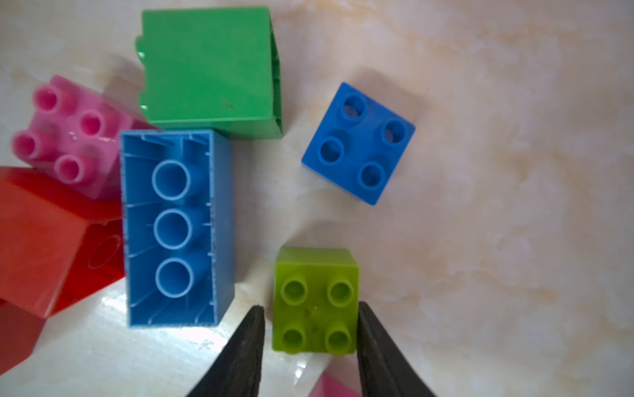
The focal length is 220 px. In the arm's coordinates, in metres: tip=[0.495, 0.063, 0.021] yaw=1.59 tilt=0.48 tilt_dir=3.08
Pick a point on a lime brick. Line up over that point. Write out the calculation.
Lime brick: at (315, 298)
Spot straight below the gripper: (310, 317)
Gap right in the picture ≈ 0.002 m
Gap up in the picture ≈ 0.014 m
Picture right, in the arm's axes = (cos(yaw), sin(yaw)) = (cos(1.59), sin(1.59)) = (-0.019, 1.000)
Picture up, in the arm's axes = (-sin(yaw), cos(yaw)) = (-1.000, -0.019)
Move = gap right × picture right + gap up × picture up = 0.002 × (-0.019, 1.000) + 0.014 × (-1.000, -0.019) = (-0.014, 0.002) m
New position = tip + move = (0.495, 0.063) + (-0.014, 0.002) = (0.481, 0.065) m
Length of the move = √((-0.014)² + 0.002²) = 0.014 m
Lined up before moving (within 0.02 m)? 0.014 < 0.02, so yes
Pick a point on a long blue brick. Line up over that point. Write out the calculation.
Long blue brick: at (176, 227)
Spot straight below the gripper: (310, 317)
Gap right in the picture ≈ -0.048 m
Gap up in the picture ≈ 0.038 m
Picture right, in the arm's axes = (cos(yaw), sin(yaw)) = (cos(1.59), sin(1.59)) = (-0.019, 1.000)
Picture up, in the arm's axes = (-sin(yaw), cos(yaw)) = (-1.000, -0.019)
Move = gap right × picture right + gap up × picture up = -0.048 × (-0.019, 1.000) + 0.038 × (-1.000, -0.019) = (-0.037, -0.049) m
New position = tip + move = (0.495, 0.063) + (-0.037, -0.049) = (0.458, 0.014) m
Length of the move = √((-0.037)² + (-0.049)²) = 0.061 m
Lined up before moving (within 0.02 m)? 0.061 ≥ 0.02, so no
